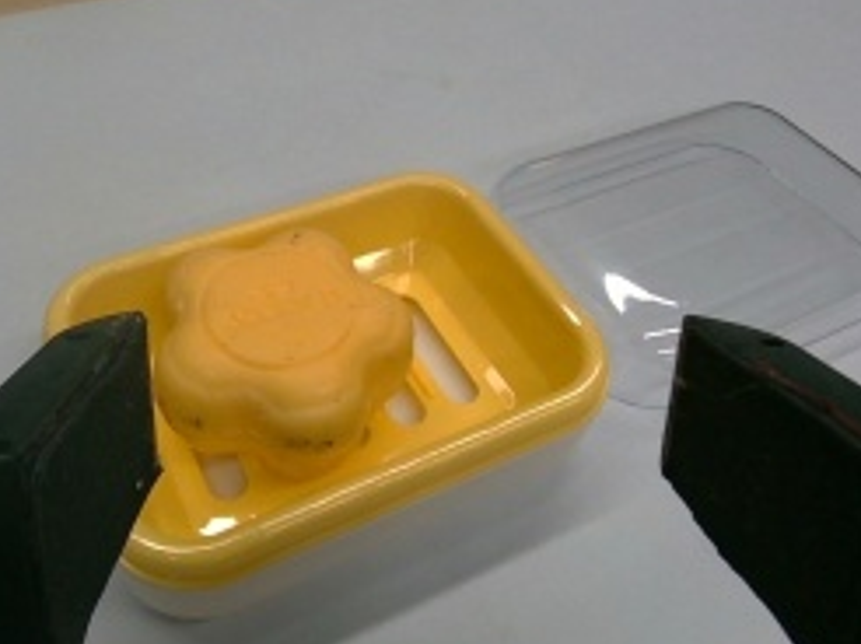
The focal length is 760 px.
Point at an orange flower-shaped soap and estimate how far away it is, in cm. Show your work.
Position in the image: (285, 341)
Edge pixels: (169, 325), (409, 349)
Apparent size = √((409 − 169)² + (349 − 325)²) = 241 px
Actual size ≈ 5.8 cm
Depth = focal length × actual size / apparent size = 760 × 5.8 / 241 = 18.3 cm
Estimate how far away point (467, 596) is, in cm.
18.6
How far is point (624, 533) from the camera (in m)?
0.199
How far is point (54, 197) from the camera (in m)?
0.268
